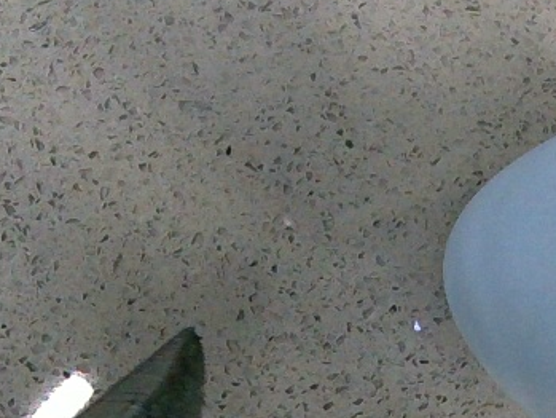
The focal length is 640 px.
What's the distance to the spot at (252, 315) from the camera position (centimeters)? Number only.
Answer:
17.7
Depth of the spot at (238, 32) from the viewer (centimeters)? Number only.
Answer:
18.8
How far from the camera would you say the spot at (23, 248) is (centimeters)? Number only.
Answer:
17.3
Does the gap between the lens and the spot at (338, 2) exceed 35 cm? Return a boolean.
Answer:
false
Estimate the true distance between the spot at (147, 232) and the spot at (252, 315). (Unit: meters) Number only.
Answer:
0.036
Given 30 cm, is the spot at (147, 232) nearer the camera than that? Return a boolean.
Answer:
true
